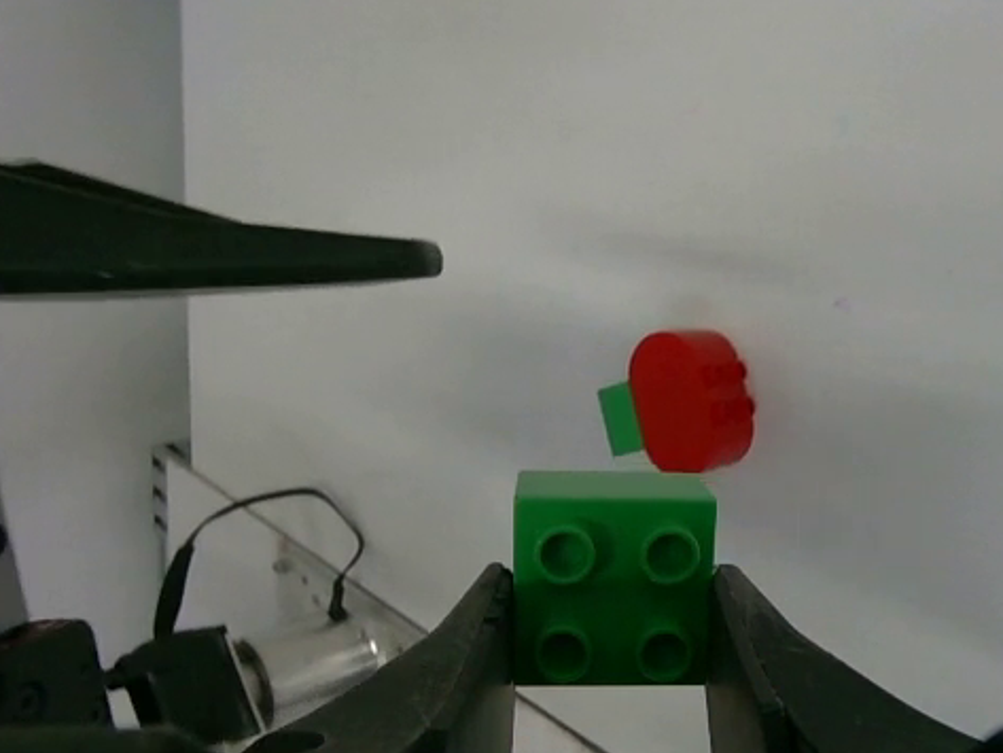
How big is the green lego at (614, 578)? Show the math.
Actual size ≈ 3.4 cm
Edge pixels: (614, 471), (614, 684)
Size in pixels = 684 − 471 = 213 px
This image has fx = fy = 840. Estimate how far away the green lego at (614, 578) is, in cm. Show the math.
Depth = focal length × actual size / size in pixels = 840 × 3.4 / 213 = 13.4 cm
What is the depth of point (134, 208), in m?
0.113
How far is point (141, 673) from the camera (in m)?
0.461
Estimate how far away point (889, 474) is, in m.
0.327
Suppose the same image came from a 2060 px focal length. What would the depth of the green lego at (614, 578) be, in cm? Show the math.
Depth = focal length × actual size / size in pixels = 2060 × 3.4 / 213 = 32.9 cm
